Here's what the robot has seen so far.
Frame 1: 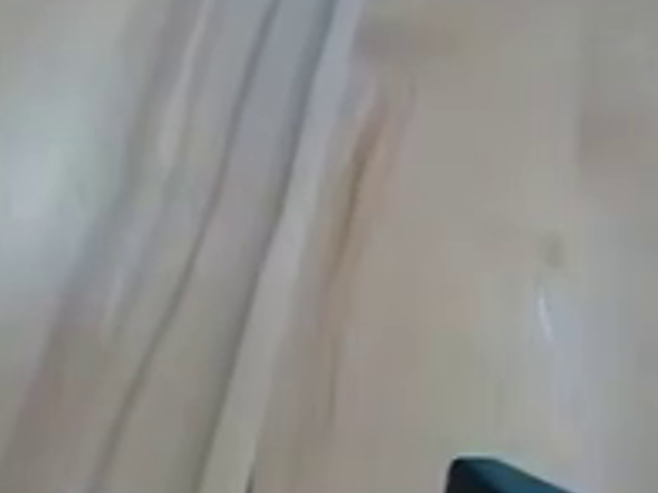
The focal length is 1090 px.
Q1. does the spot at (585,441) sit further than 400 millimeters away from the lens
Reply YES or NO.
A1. NO

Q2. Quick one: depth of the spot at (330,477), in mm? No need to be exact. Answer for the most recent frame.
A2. 162

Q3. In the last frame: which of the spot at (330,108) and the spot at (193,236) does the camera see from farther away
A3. spot at (330,108)

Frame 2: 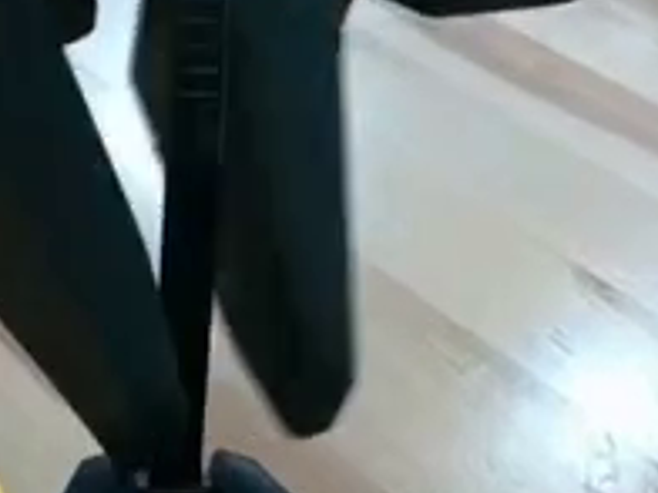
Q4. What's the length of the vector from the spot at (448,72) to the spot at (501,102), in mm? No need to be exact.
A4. 19

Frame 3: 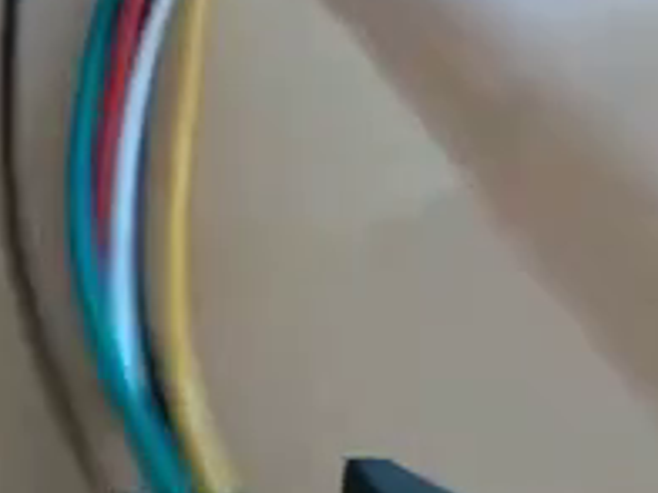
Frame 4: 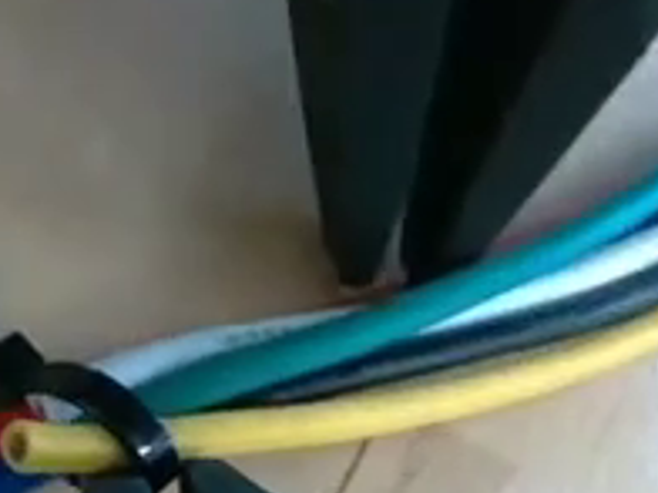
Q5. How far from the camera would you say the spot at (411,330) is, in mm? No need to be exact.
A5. 135

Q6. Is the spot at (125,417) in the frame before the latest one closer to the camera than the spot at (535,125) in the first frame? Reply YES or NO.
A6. YES

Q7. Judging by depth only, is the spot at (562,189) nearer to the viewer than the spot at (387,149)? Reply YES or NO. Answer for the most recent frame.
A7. NO

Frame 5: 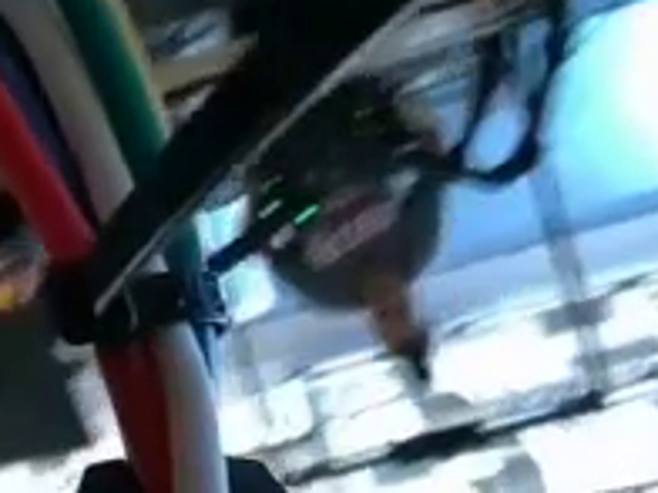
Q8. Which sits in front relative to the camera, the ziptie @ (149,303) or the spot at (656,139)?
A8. ziptie @ (149,303)

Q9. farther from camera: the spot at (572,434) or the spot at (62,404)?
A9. spot at (572,434)

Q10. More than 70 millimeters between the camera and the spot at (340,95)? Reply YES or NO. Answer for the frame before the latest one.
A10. YES

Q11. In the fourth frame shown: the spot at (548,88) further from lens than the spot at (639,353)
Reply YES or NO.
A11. NO

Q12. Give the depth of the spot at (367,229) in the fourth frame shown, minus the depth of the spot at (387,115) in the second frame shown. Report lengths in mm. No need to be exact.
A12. -214

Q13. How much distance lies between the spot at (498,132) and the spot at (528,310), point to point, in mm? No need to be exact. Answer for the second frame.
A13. 79

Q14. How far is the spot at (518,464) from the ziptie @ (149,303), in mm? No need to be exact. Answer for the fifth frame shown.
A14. 3937

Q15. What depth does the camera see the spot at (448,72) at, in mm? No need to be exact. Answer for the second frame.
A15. 359

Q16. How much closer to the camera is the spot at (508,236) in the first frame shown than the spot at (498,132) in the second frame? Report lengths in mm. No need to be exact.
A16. 135

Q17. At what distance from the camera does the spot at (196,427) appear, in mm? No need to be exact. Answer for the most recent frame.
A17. 92

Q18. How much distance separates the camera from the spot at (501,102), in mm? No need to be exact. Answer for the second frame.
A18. 354

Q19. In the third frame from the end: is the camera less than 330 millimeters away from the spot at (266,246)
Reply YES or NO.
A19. YES

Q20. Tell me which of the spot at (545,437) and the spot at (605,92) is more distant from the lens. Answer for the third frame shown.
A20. spot at (605,92)

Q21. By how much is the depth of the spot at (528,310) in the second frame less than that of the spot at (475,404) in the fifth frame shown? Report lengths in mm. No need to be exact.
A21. 3692

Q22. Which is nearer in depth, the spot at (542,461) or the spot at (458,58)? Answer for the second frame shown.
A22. spot at (542,461)

